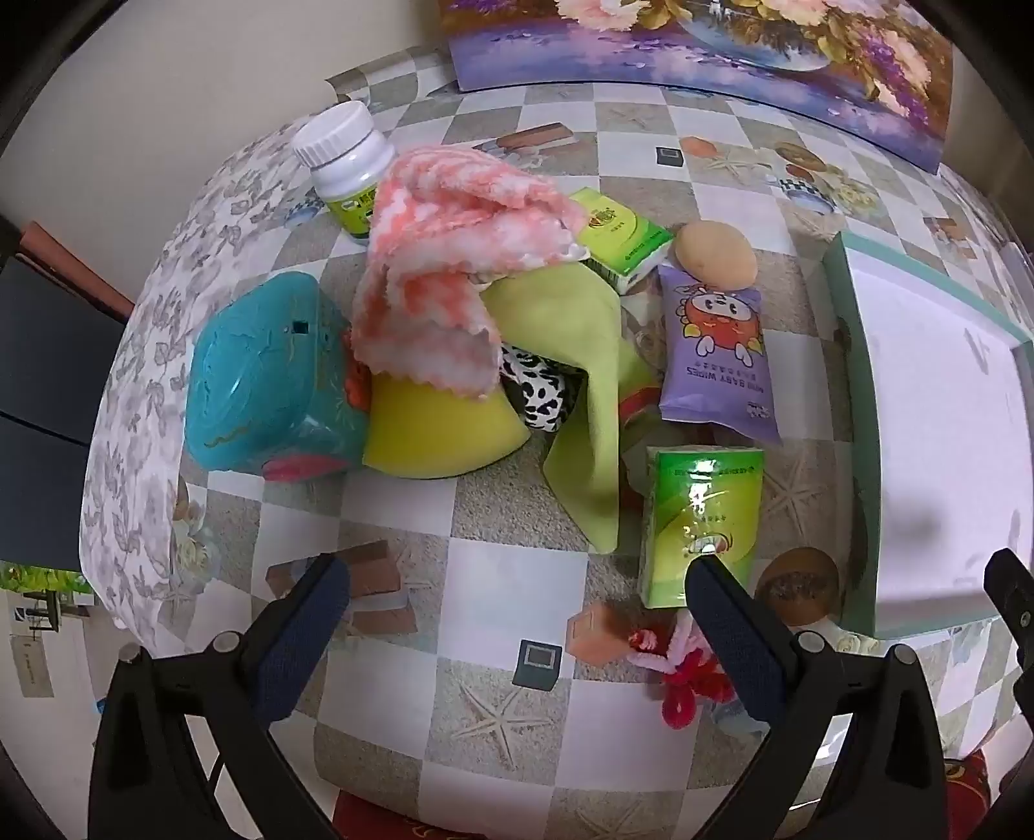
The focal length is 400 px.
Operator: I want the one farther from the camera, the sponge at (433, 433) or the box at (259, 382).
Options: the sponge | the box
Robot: the sponge
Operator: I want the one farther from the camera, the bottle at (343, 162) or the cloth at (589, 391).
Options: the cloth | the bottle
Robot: the bottle
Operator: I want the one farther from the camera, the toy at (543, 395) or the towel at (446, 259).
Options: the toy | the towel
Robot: the toy
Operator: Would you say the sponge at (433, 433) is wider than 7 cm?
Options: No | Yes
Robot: No
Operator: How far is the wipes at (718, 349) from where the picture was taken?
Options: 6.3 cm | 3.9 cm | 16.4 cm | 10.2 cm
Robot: 16.4 cm
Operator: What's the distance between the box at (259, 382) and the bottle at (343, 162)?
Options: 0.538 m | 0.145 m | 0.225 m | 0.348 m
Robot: 0.145 m
